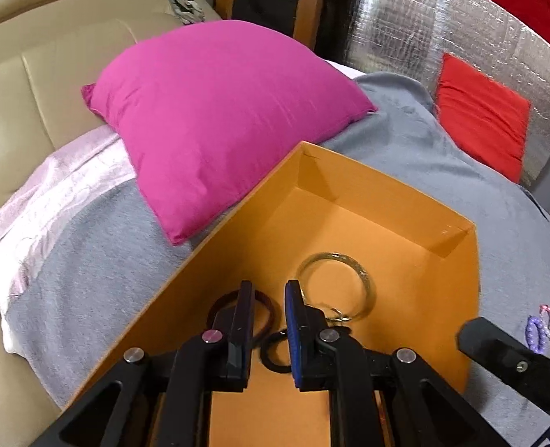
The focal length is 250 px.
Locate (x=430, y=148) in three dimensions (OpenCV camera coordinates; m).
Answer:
(0.322, -0.155, 0.435)

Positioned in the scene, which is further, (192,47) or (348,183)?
(192,47)

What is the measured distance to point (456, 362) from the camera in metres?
0.120

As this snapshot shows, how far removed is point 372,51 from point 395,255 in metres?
0.893

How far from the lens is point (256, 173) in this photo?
0.232m

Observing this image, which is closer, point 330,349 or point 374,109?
point 330,349

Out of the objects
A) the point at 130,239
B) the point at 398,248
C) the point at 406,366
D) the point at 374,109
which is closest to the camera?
the point at 406,366

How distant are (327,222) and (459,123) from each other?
688mm

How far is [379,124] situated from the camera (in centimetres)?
41.2

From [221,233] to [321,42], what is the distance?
2.892ft

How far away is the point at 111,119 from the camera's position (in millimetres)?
257

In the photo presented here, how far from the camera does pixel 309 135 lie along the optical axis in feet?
0.922

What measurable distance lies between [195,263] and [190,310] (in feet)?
0.143

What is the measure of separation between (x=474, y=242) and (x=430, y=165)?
27.0 cm

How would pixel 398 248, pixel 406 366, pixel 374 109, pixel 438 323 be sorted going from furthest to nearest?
pixel 374 109 → pixel 398 248 → pixel 438 323 → pixel 406 366

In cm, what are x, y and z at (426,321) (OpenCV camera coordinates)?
(13.5, 8.7, 18.3)

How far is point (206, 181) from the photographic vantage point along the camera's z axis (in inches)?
8.01

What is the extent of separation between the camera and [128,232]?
8.41 inches

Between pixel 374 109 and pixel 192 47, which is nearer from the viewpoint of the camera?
pixel 192 47

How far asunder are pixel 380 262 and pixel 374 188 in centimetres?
7.0

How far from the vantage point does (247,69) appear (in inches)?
10.31

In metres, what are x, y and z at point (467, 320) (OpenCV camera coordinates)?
(0.142, 0.071, 0.135)

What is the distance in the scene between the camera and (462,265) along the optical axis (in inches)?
7.15
